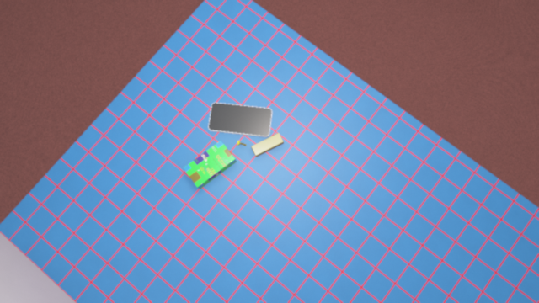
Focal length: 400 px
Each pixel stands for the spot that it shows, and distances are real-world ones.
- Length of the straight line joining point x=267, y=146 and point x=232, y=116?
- 120 millimetres.
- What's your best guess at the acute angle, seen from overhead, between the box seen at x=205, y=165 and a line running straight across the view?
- 38 deg.
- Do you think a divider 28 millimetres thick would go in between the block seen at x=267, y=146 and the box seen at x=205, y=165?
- Yes.
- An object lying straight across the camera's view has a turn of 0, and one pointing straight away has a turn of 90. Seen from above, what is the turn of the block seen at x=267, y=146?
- 27 deg.
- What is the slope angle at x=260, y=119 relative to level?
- 0 deg.
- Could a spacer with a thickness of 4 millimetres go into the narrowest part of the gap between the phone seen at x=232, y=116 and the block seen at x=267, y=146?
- Yes.
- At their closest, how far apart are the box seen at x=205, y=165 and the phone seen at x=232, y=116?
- 28 millimetres.
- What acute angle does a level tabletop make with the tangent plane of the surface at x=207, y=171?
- 0 deg.
